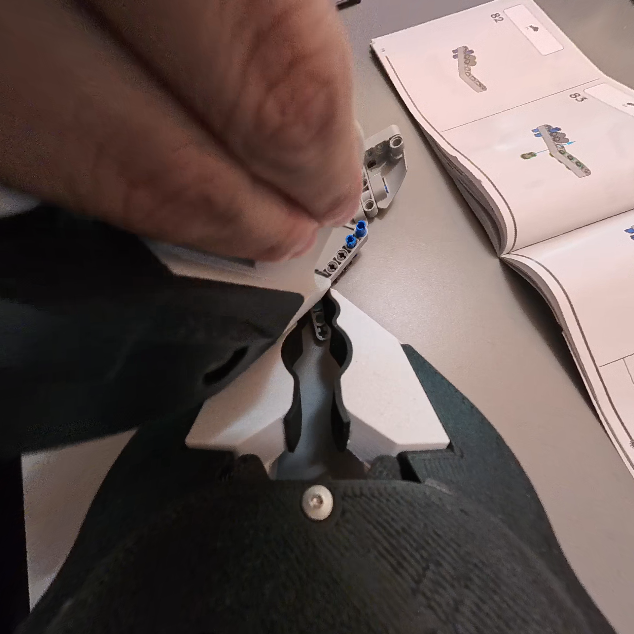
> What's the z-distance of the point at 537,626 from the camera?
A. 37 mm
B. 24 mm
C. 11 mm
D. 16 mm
A
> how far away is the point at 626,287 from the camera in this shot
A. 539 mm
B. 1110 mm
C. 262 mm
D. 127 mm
D
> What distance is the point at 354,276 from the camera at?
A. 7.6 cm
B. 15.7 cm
B
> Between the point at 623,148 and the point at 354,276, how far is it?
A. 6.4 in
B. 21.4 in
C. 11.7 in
A
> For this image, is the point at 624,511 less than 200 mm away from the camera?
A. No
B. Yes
B
